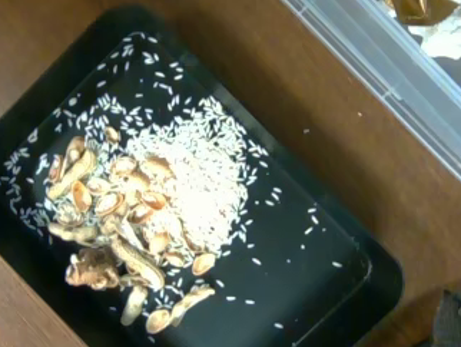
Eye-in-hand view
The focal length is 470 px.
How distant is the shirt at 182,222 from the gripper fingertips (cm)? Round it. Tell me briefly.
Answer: I can't find the shirt in this picture.
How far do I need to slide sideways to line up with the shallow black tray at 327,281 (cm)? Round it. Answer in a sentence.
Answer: The lateral shift required before the jaws line up with the shallow black tray at 327,281 is 8 cm to the right.
